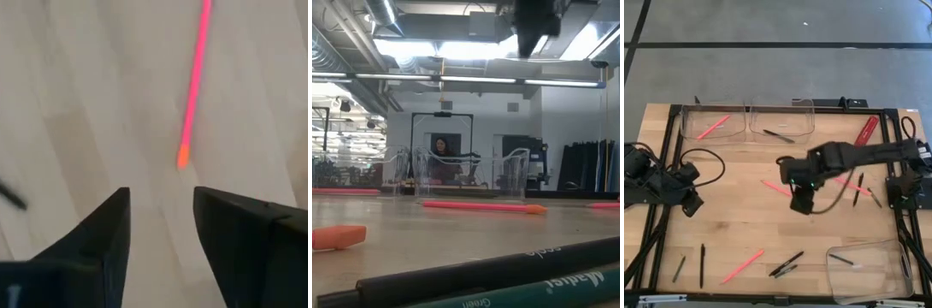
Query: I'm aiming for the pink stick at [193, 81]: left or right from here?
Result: Right.
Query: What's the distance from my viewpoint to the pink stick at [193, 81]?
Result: About 285 mm.
